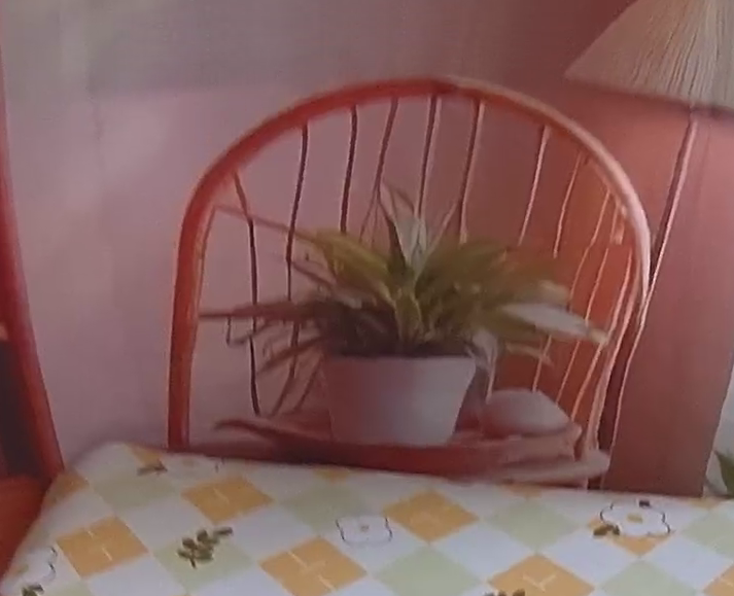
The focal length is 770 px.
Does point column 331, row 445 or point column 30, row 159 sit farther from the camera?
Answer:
point column 331, row 445
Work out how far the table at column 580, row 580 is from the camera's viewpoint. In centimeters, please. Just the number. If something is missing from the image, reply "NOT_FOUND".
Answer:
51.8
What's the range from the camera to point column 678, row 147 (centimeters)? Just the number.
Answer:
62.1
